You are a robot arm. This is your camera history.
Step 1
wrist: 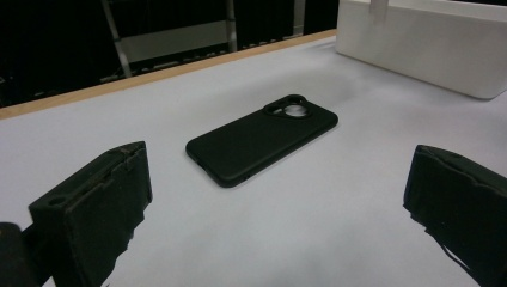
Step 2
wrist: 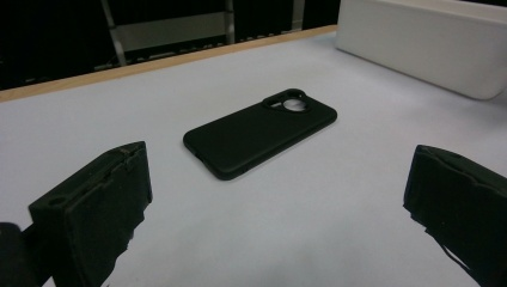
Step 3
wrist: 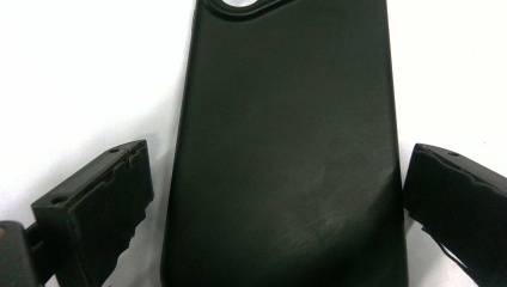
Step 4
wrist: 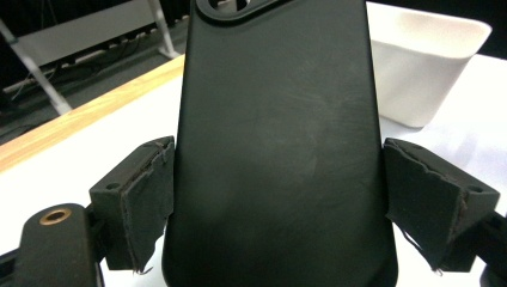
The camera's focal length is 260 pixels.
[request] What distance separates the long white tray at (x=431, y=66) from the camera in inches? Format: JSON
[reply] {"result_in": 9.6}
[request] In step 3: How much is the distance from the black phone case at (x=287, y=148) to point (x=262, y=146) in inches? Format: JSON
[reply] {"result_in": 0.5}
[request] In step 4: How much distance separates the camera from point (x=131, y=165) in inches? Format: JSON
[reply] {"result_in": 2.9}
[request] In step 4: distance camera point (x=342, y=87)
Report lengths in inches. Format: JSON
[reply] {"result_in": 3.6}
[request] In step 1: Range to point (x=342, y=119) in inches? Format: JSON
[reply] {"result_in": 12.1}
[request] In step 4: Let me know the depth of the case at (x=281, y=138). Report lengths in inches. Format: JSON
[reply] {"result_in": 3.4}
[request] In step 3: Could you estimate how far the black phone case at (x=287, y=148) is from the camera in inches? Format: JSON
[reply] {"result_in": 4.8}
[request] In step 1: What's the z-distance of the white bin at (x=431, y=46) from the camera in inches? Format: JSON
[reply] {"result_in": 13.9}
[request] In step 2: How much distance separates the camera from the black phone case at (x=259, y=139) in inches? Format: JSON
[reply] {"result_in": 9.9}
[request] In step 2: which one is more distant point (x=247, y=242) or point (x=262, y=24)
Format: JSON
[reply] {"result": "point (x=262, y=24)"}
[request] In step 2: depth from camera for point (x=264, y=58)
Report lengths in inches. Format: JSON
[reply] {"result_in": 17.7}
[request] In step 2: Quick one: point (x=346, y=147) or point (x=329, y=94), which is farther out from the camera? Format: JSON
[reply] {"result": "point (x=329, y=94)"}
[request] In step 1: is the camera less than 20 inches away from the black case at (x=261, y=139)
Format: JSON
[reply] {"result": true}
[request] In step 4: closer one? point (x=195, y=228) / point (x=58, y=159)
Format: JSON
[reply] {"result": "point (x=195, y=228)"}
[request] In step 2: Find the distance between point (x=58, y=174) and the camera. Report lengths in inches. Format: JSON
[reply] {"result_in": 8.8}
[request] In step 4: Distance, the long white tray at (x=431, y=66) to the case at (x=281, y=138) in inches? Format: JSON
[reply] {"result_in": 9.2}
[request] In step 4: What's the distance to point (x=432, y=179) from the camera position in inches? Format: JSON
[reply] {"result_in": 2.6}
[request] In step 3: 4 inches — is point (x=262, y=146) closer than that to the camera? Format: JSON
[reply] {"result": false}
